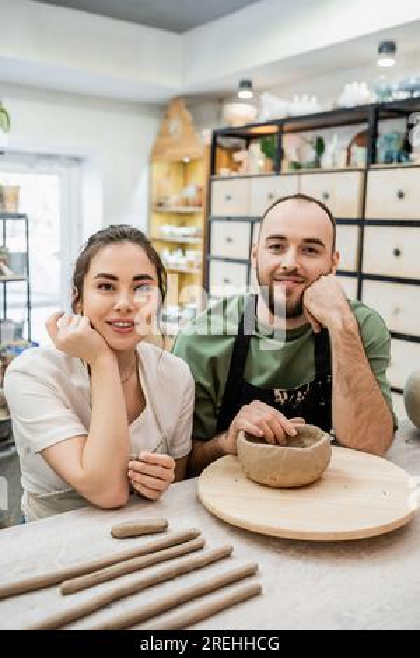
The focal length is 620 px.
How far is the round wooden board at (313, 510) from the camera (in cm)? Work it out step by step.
Edges: (197, 494), (419, 494)
Real span ≈ 37.7 cm
Span in the image = 419 − 197 = 222 px
Depth = focal length × real span / span in the image = 620 × 37.7 / 222 = 105.3 cm
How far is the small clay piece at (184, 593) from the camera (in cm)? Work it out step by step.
Edges: (101, 630), (257, 567)
Real span ≈ 21.3 cm
Span in the image = √((257 − 101)² + (630 − 567)²) = 168 px
Depth = focal length × real span / span in the image = 620 × 21.3 / 168 = 78.6 cm
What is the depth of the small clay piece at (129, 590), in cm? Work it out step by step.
Edges: (36, 629), (232, 547)
Real span ≈ 27.8 cm
Span in the image = √((232 − 36)² + (629 − 547)²) = 212 px
Depth = focal length × real span / span in the image = 620 × 27.8 / 212 = 81.3 cm
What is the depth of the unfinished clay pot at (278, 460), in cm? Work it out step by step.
Edges: (238, 463), (332, 451)
Real span ≈ 16.3 cm
Span in the image = √((332 − 238)² + (463 − 451)²) = 95 px
Depth = focal length × real span / span in the image = 620 × 16.3 / 95 = 106.4 cm
